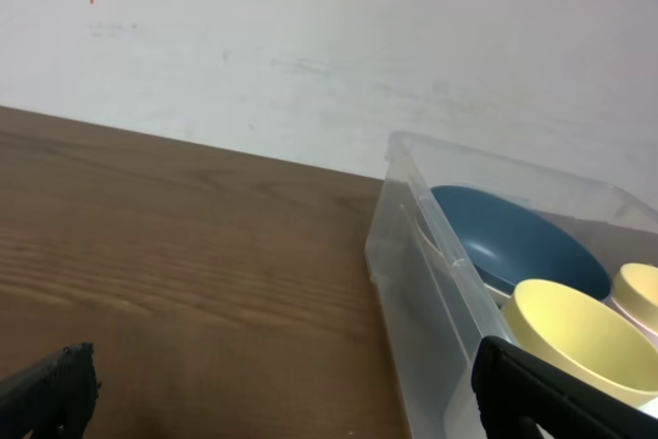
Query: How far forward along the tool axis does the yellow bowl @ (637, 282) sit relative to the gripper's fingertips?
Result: approximately 18.1 centimeters
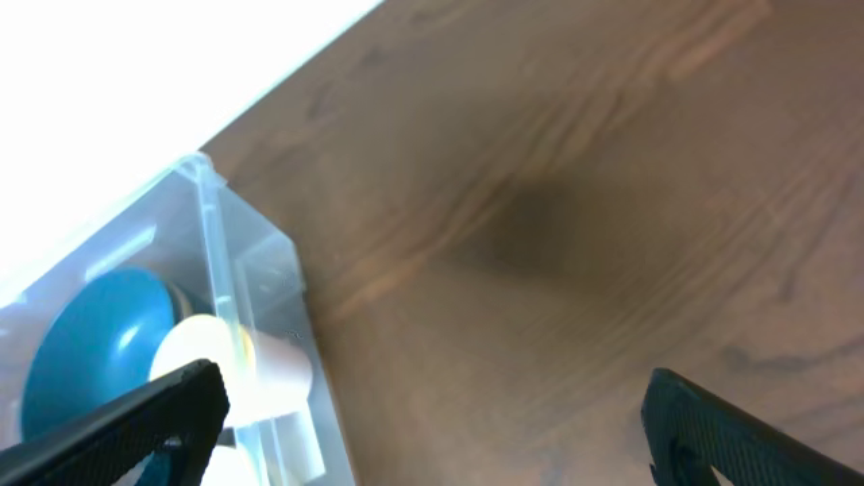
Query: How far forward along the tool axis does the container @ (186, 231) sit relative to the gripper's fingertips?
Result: approximately 28.8 centimeters
